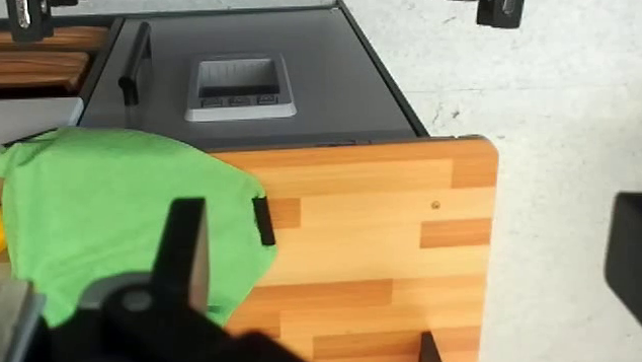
Question: Could you check if point [118, 35] is closer to the camera than 0.7 m?
Answer: no

Question: How long would a straight line from point [118, 35] to point [379, 40] be? (in metres) A rough figure will do.
Answer: 0.39 m

Question: Of point [594, 126] and point [350, 340], which is a longer way from the camera?
Answer: point [594, 126]

Question: Point [379, 40] vs point [433, 307]: how much deeper into the scene is the first? (in metres) A rough figure will do.
Answer: 0.43 m

Question: Please report how much more distance separates the camera from point [596, 133] than from point [61, 360]. (in metres) A rough figure will do.
Answer: 1.11 m

